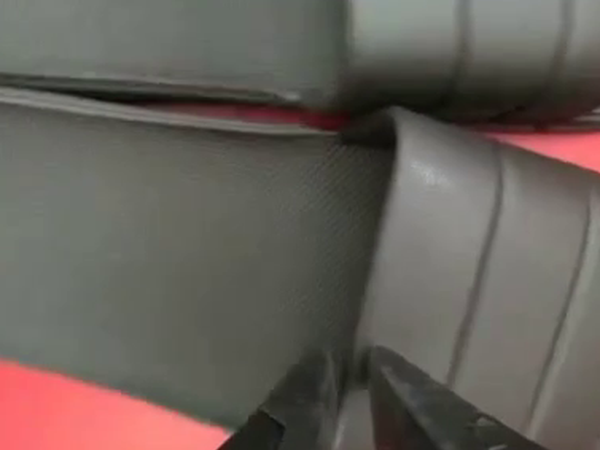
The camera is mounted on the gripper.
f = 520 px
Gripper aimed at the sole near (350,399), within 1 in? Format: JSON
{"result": true}

